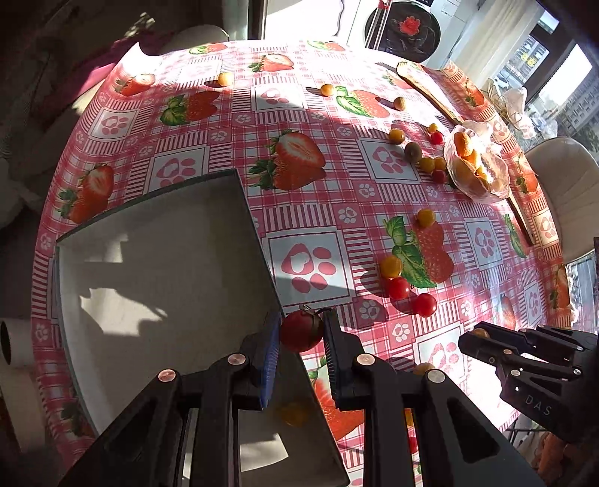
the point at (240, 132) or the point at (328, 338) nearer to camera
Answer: the point at (328, 338)
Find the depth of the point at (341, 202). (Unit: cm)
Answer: 23 centimeters
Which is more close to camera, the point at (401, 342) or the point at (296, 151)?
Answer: the point at (401, 342)
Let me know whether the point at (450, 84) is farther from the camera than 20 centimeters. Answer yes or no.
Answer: yes
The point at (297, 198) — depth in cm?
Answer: 23 centimeters
